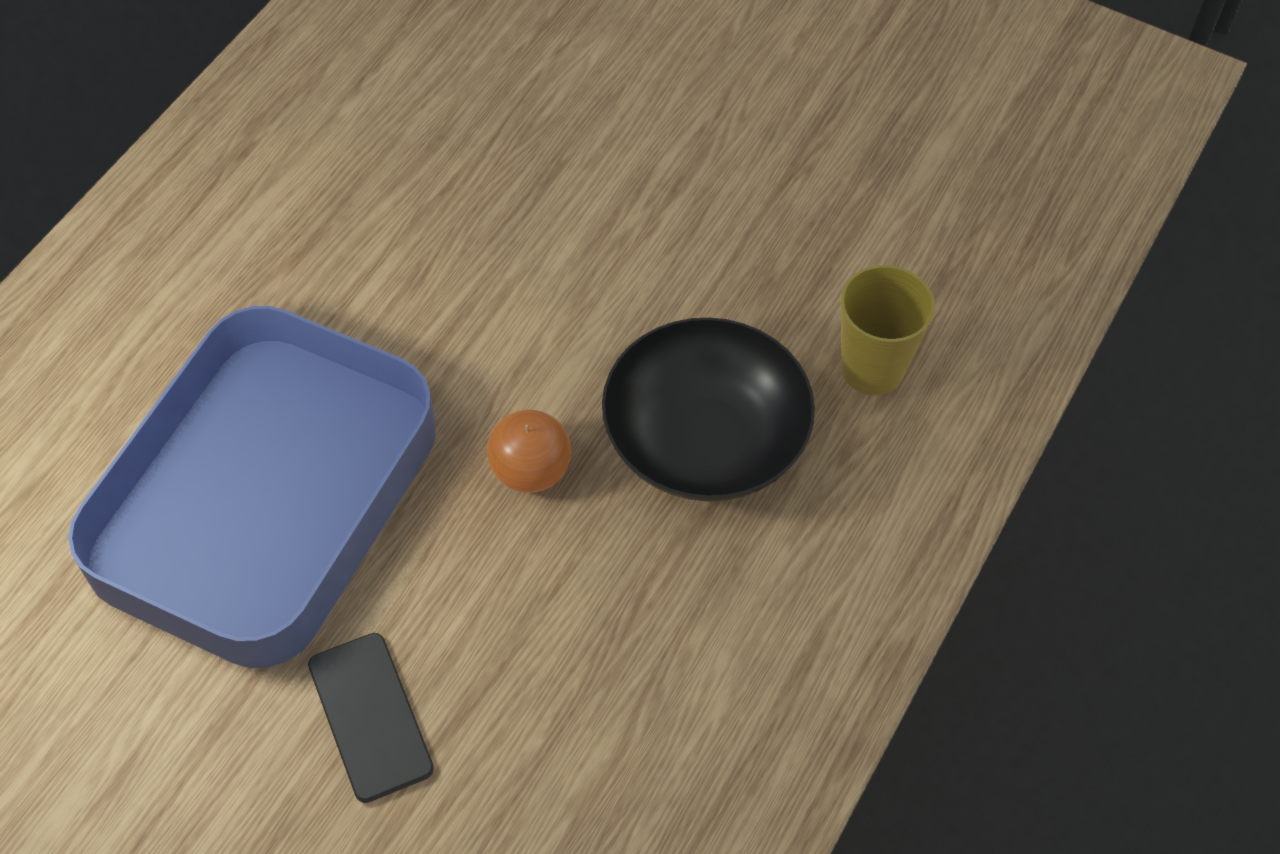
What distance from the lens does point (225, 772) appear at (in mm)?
1467

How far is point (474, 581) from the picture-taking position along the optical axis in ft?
5.128

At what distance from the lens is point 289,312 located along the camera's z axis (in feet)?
5.397

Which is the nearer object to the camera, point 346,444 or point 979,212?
point 346,444

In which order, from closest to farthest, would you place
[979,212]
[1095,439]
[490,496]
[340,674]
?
[340,674] < [490,496] < [979,212] < [1095,439]

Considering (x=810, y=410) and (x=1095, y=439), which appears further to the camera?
(x=1095, y=439)

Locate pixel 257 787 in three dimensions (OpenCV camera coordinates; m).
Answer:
(-0.326, 0.307, 1.460)

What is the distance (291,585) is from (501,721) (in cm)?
23.4

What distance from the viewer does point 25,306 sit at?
67.58 inches

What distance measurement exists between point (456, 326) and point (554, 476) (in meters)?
0.224

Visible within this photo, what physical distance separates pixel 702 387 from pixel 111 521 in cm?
57.0

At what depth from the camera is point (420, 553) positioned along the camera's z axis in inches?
62.10

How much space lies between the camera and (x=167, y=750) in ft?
4.845

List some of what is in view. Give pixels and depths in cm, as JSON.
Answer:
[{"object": "bin", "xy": [255, 485], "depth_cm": 160.9}, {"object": "cup", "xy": [882, 315], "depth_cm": 166.4}]

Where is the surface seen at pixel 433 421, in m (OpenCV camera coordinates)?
(-0.196, -0.005, 1.627)

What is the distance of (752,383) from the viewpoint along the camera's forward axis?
1.661 metres

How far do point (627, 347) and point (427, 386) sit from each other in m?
0.193

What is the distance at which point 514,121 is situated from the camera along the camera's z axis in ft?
6.064
